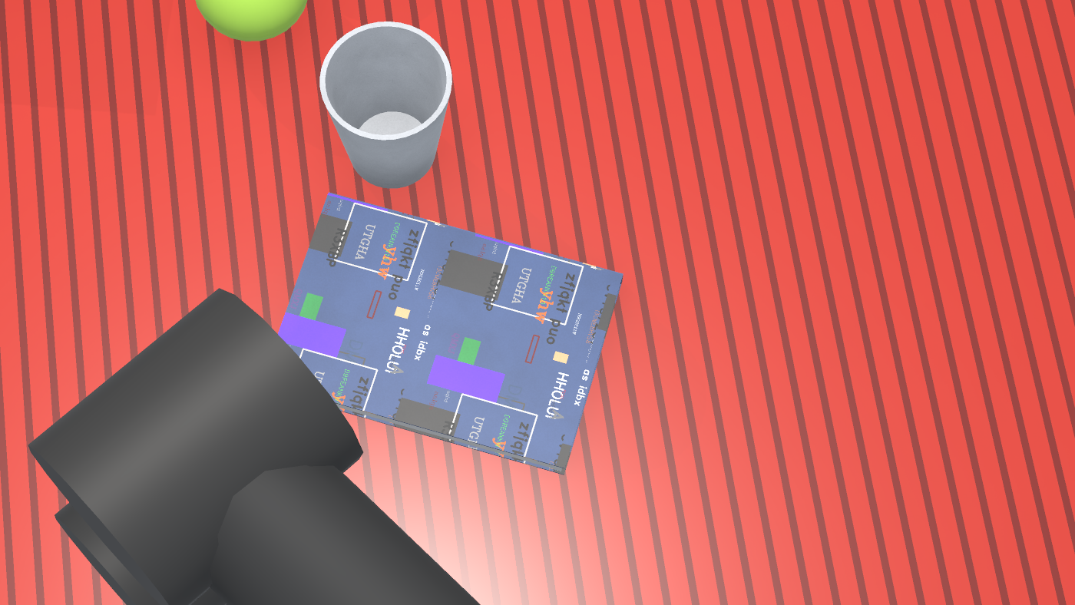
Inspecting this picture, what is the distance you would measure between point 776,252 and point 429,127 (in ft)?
0.713

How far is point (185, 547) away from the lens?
773 mm

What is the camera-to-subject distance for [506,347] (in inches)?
49.10

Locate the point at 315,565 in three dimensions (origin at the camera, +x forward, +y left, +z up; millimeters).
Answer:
(774, 77, -91)

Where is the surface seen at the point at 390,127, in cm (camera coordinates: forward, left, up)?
(130.5, 8.6, 10.2)

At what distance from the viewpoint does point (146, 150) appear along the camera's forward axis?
130.1 centimetres

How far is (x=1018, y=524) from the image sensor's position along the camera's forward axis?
1230 mm

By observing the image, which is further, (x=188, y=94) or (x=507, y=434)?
(x=188, y=94)

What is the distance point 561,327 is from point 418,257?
0.091 m

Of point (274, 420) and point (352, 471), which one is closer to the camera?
point (274, 420)

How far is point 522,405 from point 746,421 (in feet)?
0.413

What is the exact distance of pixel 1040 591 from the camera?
1216 millimetres

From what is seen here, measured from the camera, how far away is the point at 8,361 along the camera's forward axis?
4.109 ft

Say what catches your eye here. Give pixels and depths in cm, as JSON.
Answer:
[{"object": "cup", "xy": [388, 100], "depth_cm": 129.8}]

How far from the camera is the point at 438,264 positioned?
1.264 metres

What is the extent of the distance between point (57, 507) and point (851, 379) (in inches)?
17.52

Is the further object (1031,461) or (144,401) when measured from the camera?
(1031,461)

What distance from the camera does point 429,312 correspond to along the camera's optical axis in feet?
4.113
